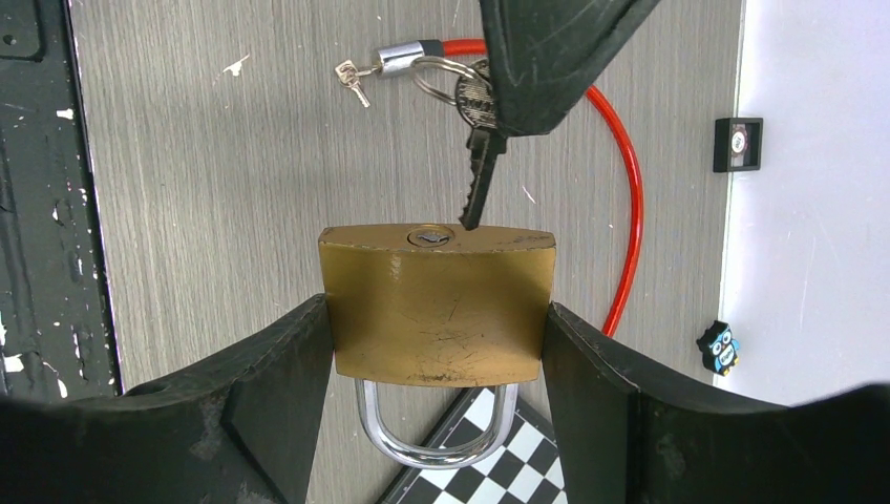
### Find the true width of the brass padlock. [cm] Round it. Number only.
7

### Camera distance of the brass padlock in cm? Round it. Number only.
13

